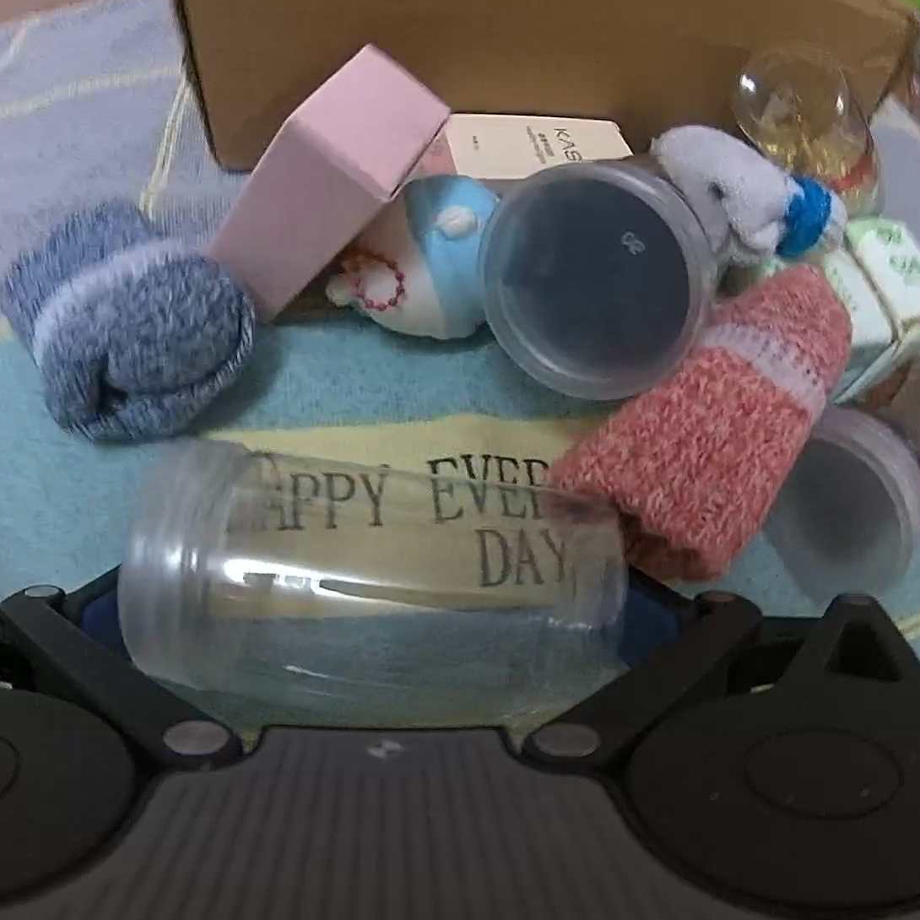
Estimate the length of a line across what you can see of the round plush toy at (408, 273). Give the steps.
Actual size ~ 4.1 cm
Edge pixels: (402, 332), (418, 178)
Size in the image = sqrt((418 - 402)**2 + (332 - 178)**2) = 155 px
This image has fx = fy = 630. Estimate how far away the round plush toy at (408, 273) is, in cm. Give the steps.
Depth = focal length * actual size / size in the image = 630 * 4.1 / 155 = 16.7 cm
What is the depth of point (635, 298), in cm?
12.3
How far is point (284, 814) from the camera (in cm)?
4.5
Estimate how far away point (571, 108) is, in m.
0.20
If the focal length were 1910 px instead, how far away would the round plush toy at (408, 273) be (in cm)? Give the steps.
Depth = focal length * actual size / size in the image = 1910 * 4.1 / 155 = 50.5 cm
